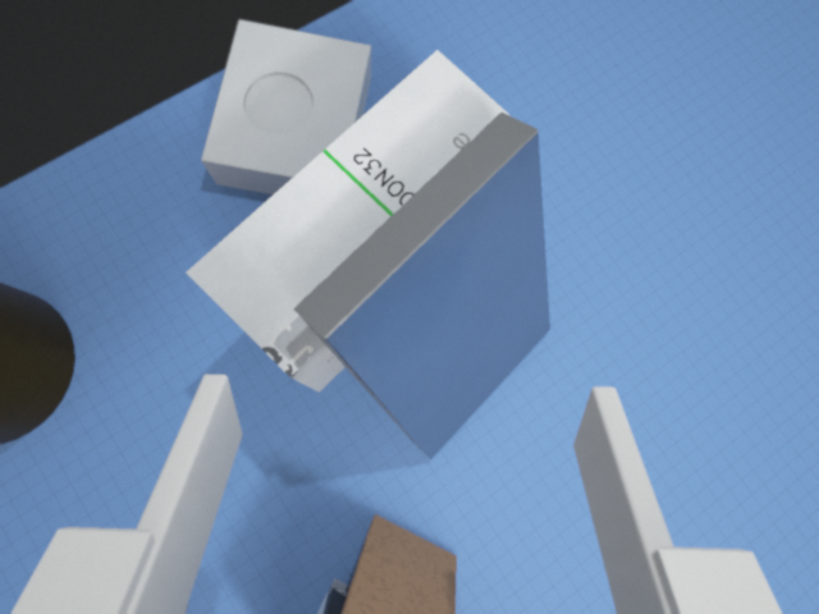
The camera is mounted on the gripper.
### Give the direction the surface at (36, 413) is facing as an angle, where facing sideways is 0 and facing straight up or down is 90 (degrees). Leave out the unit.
0

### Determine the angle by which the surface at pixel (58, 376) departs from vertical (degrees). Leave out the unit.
0

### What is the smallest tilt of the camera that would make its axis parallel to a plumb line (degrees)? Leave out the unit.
12

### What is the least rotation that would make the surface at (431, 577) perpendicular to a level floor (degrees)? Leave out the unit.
22

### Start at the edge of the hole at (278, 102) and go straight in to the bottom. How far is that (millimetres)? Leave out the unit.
3

